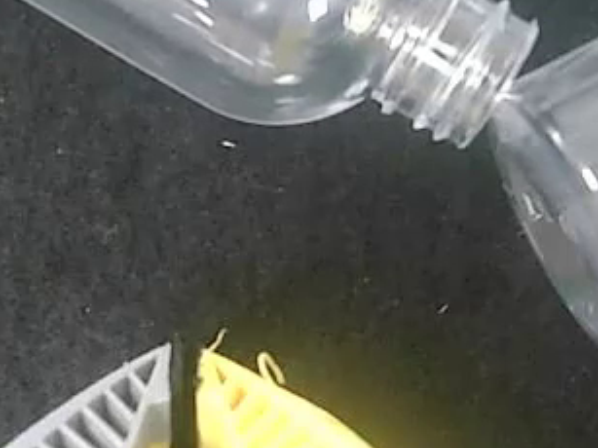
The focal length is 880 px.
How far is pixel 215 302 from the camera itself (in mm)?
153

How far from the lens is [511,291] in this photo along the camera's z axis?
15.2 centimetres

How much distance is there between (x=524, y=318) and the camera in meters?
0.15

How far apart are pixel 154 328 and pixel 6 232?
0.103ft

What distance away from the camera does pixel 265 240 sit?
0.15m

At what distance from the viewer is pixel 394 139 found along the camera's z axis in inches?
6.03

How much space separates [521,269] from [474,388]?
0.071ft

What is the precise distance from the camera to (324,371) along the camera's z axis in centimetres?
15.1

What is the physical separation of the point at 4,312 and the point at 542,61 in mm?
102

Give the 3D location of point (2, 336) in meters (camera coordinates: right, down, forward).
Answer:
(-0.052, 0.020, 0.153)

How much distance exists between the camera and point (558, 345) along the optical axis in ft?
0.49

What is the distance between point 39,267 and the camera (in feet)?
0.51

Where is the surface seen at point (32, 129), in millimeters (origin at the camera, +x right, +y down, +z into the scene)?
(-47, -17, 155)

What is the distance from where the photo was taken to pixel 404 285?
15.2 cm

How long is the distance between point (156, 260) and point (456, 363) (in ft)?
0.18

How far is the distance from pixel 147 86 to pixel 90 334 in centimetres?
4.4

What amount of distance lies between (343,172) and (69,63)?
52mm

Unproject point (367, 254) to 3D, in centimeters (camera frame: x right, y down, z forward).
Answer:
(1.2, 0.5, 15.3)
